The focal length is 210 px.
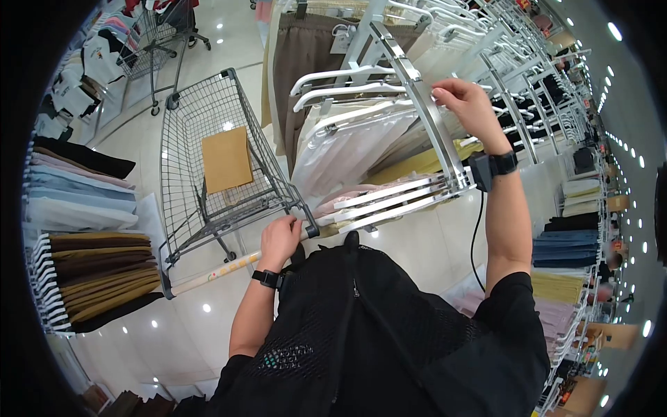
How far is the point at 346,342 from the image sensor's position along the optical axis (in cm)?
21.3

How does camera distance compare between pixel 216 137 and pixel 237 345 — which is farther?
pixel 216 137

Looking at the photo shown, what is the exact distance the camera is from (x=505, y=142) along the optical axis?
0.27 m

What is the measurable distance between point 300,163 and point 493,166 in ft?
1.45

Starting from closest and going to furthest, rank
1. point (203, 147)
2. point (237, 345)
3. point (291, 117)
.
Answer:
point (237, 345)
point (291, 117)
point (203, 147)

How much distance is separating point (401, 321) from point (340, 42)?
59.2 cm

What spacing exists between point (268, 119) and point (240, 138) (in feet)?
0.58

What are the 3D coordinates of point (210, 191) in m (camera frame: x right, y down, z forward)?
(-0.690, -0.113, 0.916)

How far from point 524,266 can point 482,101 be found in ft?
0.97

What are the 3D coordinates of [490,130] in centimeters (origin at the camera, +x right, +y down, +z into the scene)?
(23.1, -13.4, 26.9)

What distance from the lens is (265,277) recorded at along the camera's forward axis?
1.402 feet

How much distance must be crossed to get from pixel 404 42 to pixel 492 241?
0.54m

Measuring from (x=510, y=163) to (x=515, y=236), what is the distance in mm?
126

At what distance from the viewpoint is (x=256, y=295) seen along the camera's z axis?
401 millimetres

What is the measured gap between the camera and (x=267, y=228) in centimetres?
50.3

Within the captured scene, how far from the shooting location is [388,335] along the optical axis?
216mm

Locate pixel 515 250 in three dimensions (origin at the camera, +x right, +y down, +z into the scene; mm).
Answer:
(301, 67, 290)

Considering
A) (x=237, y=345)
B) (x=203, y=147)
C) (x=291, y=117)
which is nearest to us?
(x=237, y=345)

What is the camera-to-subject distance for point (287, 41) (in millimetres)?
368

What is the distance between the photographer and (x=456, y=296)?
64.54 inches

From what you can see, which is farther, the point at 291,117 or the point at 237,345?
the point at 291,117

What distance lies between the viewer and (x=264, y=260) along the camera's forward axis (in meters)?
0.46

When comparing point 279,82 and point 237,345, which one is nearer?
point 237,345
